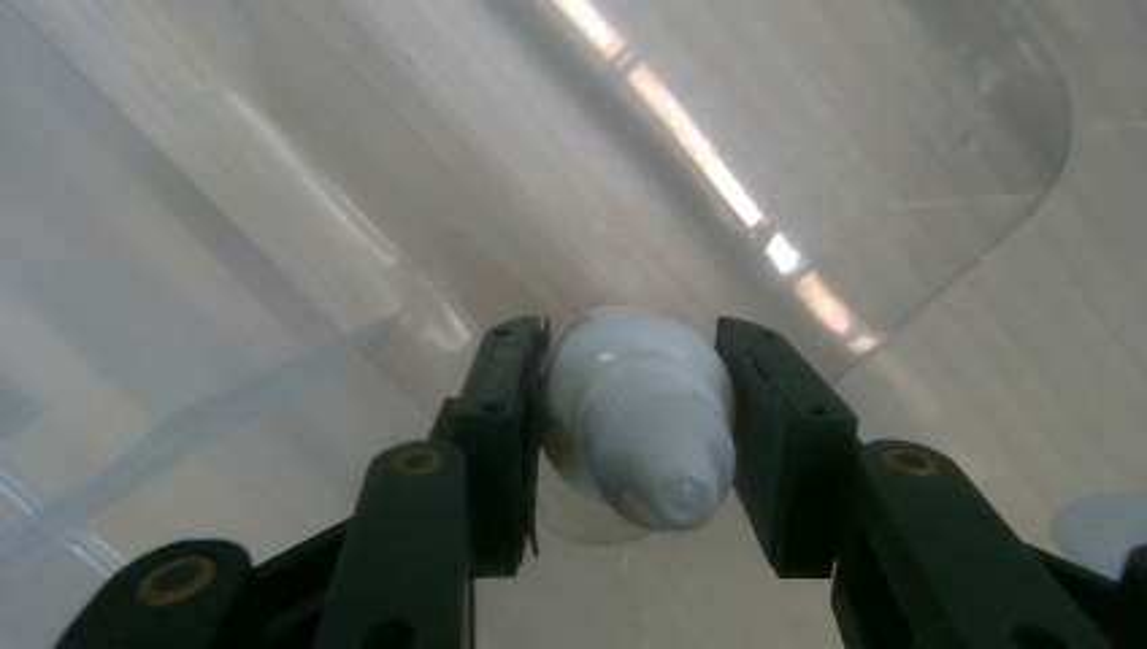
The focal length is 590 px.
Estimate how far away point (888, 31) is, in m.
0.139
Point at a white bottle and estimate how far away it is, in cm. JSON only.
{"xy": [639, 388], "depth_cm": 7.8}
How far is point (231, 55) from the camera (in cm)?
14.0
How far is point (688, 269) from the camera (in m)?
0.151
